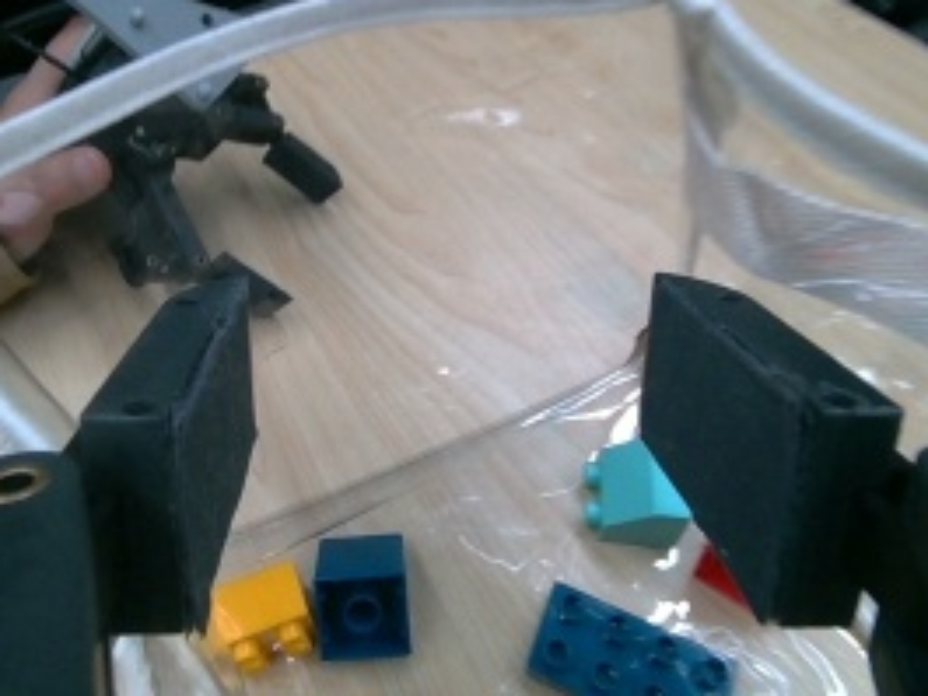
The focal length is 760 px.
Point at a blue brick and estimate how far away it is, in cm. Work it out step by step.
Location: (362, 606)
Edges: (317, 601), (405, 594)
Span in the image = √((405 − 317)² + (601 − 594)²) = 88 px
True span ≈ 3.0 cm
Depth = focal length × true span ÷ span in the image = 760 × 3.0 ÷ 88 = 25.9 cm
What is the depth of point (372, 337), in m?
0.357
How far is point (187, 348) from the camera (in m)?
0.083
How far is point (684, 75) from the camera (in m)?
0.174
